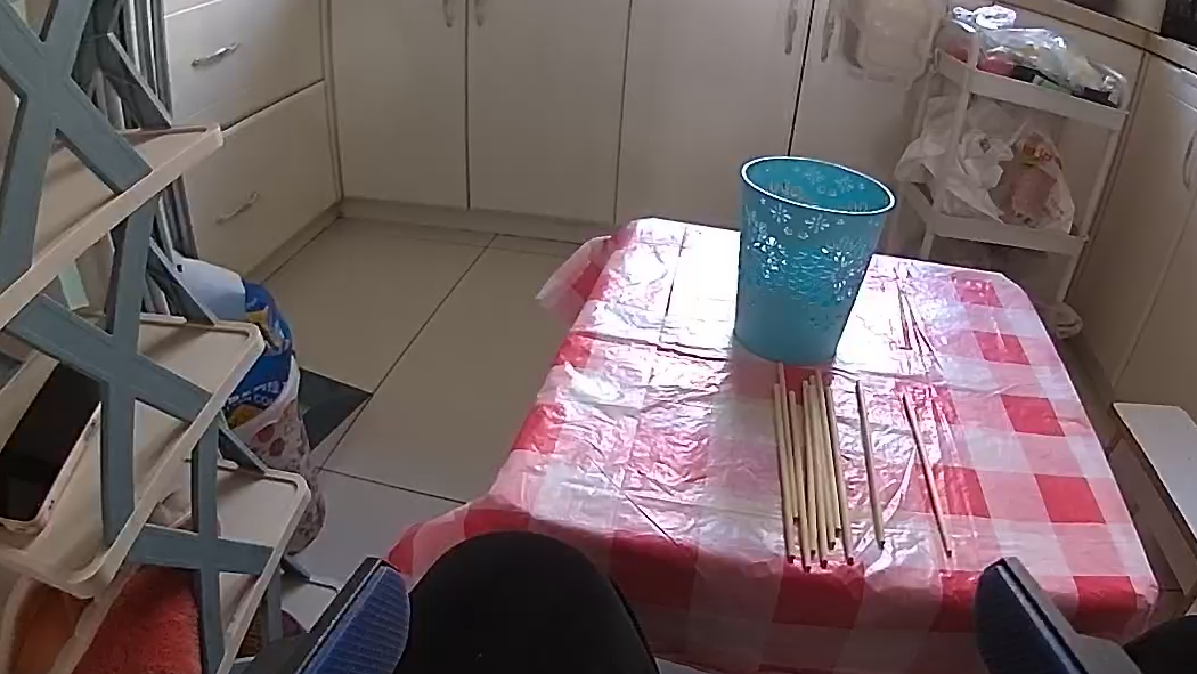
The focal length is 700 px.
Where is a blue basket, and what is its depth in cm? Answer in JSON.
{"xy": [808, 214], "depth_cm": 56.7}
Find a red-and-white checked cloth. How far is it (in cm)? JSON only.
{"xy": [644, 452], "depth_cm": 53.7}
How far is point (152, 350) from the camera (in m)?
0.44
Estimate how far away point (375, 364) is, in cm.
128.8
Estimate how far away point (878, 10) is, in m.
1.19
